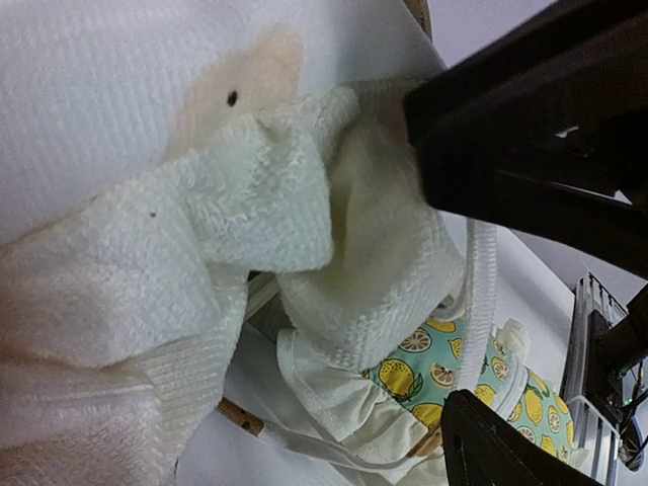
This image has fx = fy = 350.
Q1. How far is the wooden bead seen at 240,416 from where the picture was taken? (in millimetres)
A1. roughly 174 millimetres

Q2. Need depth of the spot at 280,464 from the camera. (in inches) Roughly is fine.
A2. roughly 6 inches

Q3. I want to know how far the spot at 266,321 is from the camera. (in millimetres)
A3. roughly 223 millimetres

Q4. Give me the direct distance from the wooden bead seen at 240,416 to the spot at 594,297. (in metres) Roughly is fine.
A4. roughly 0.59 metres

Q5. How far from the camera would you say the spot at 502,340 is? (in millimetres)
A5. roughly 256 millimetres

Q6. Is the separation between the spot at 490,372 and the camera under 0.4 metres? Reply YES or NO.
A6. YES

